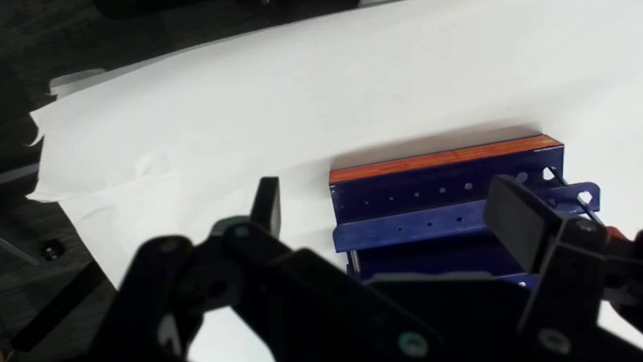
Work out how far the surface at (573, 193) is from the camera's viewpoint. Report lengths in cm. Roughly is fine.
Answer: 28 cm
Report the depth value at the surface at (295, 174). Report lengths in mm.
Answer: 375 mm
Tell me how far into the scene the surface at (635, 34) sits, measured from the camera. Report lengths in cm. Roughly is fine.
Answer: 32 cm
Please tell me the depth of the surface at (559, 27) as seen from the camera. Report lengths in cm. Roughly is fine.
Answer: 32 cm
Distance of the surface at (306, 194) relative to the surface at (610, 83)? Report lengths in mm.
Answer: 293 mm
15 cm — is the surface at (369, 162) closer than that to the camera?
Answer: nope
